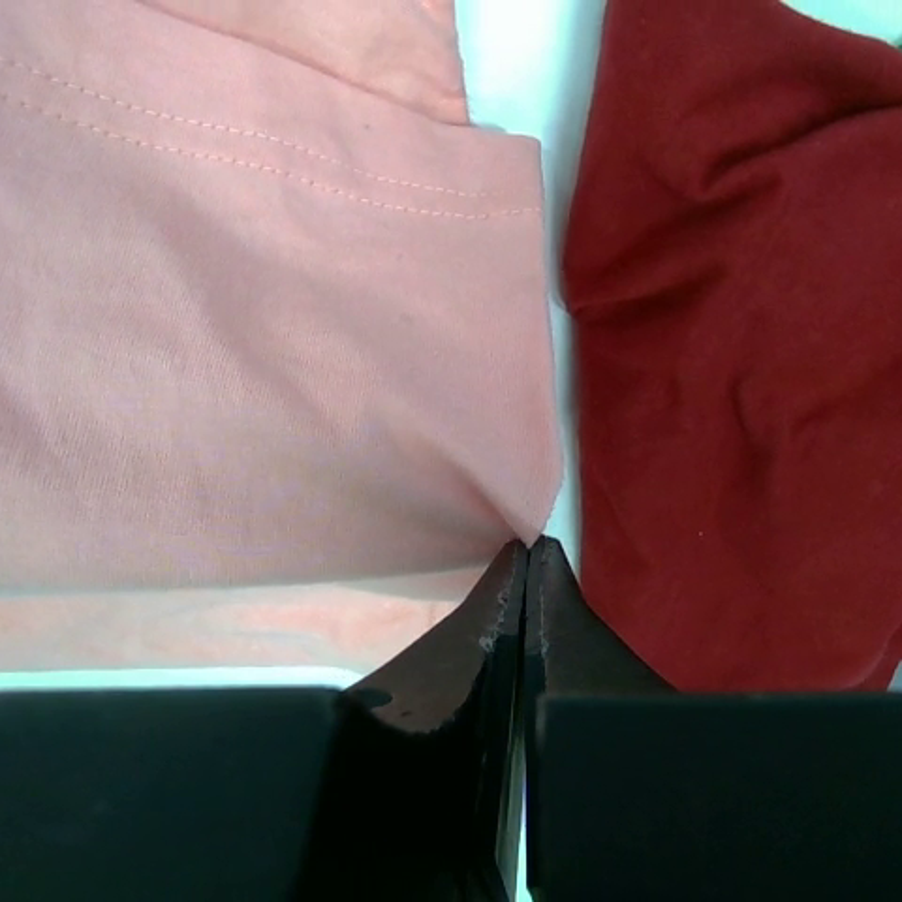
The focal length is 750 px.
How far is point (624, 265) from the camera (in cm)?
20.1
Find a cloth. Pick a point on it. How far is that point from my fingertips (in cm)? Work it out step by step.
Where the fingertips would meet: at (533, 552), depth ≈ 14.9 cm
Cloth: at (252, 342), depth ≈ 16.2 cm
Forward = object depth − fingertip depth = 16.2 − 14.9 = 1.3 cm
Right of the fingertips ≈ -6.2 cm
Down from the fingertips ≈ -4.4 cm
Distance = √(forward² + right² + down²) = √(1.3² + (-6.2)² + (-4.4)²) = 7.7 cm
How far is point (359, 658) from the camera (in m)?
0.199
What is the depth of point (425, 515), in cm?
17.1
